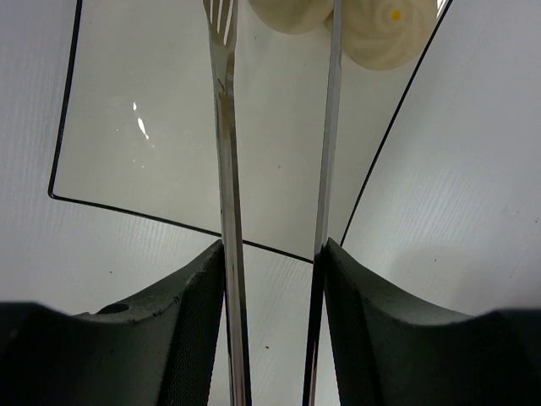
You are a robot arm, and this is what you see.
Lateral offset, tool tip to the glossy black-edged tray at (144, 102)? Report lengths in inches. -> Left: 3.5 inches
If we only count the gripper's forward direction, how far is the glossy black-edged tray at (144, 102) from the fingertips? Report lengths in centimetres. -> 11.7 centimetres
